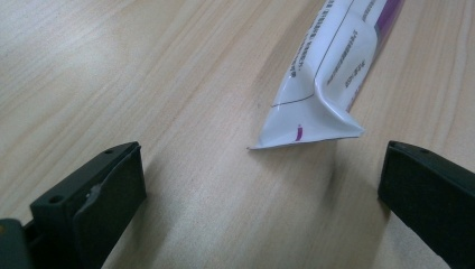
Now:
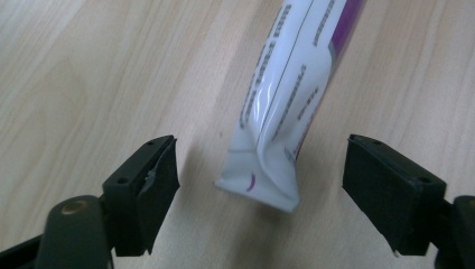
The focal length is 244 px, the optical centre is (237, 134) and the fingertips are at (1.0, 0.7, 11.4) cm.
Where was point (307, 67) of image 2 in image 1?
[358, 33]
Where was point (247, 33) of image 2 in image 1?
[289, 29]
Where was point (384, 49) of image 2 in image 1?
[419, 55]
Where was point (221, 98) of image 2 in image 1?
[262, 74]
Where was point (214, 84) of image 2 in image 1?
[256, 63]
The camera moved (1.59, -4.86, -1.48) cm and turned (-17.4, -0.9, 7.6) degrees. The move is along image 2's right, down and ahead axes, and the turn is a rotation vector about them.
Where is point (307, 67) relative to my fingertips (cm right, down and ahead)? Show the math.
Same point in image 1: (358, 33)
Lens distortion: small
Corrected for the turn = (358, 33) rotated by (17.4, 0.9, -7.6) degrees = (367, -92)
Disparity in y = -92 - 67 = -159 px
Pixels from centre = -92 - 134 = -226 px
Depth = (focal length × move down - pixels from centre × move ahead) / disparity = (244 × (-4.86) - (-226) × (-1.48)) / (-159) = (-1185.84 - 334.48) / (-159) = -1520.32 / (-159) = 9.6 cm
Right of the camera = (x - centre x) × depth / focal length = (307 - 237) × 9.6 / 244 = 2.8 cm
Down from the camera = (y - centre y) × depth / focal length = (67 - 134) × 9.6 / 244 = -2.6 cm
From the fingertips = (right, down, depth) - fingertips = (2.8, -2.6, 9.6) - (1.0, 0.7, 11.4) = (1.8, -3.3, -1.8) cm
Is that point where the fingertips would close? no
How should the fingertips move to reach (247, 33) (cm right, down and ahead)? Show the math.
Same point in image 1: (289, 29)
Lens distortion: small
Corrected for the turn = (289, 29) rotated by (17.4, 0.9, -7.6) degrees = (282, -85)
Disparity in y = -85 - 33 = -118 px
Pixels from centre = -85 - 134 = -219 px
Depth = (focal length × move down - pixels from centre × move ahead) / disparity = (244 × (-4.86) - (-219) × (-1.48)) / (-118) = (-1185.84 - 324.12) / (-118) = -1509.96 / (-118) = 12.8 cm
Right of the camera = (x - centre x) × depth / focal length = (247 - 237) × 12.8 / 244 = 0.5 cm
Down from the camera = (y - centre y) × depth / focal length = (33 - 134) × 12.8 / 244 = -5.3 cm
From the fingertips = (right, down, depth) - fingertips = (0.5, -5.3, 12.8) - (1.0, 0.7, 11.4) = (-0.5, -6.0, 1.4) cm
Is that point where the fingertips would close? no
